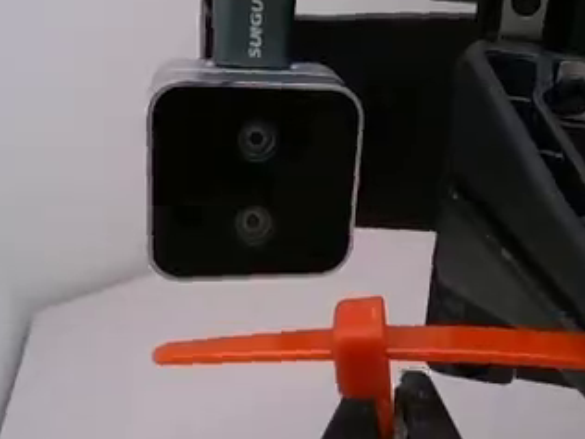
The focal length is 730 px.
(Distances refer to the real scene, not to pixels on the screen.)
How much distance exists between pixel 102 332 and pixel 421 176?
2.571 feet

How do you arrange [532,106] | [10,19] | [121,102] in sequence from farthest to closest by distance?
1. [121,102]
2. [10,19]
3. [532,106]

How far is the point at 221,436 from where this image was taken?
67.7 centimetres

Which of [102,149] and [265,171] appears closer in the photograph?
[265,171]

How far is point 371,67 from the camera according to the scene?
0.150 metres

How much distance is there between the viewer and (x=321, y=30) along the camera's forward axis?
15.0 cm

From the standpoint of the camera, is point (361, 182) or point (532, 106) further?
point (361, 182)

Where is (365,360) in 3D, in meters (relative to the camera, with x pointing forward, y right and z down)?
(0.080, 0.008, 0.015)

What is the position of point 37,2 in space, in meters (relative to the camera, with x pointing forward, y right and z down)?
(0.794, -0.271, -0.233)

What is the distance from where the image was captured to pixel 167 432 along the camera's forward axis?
706mm

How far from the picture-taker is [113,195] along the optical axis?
91.6cm

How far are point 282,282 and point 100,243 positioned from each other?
24.4 centimetres

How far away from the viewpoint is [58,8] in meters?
0.800

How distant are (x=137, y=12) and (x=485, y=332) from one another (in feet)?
2.608

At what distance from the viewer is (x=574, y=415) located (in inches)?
22.22

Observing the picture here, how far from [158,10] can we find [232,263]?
722mm

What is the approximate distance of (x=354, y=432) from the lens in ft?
0.256

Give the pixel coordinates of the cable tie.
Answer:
(482, 349)
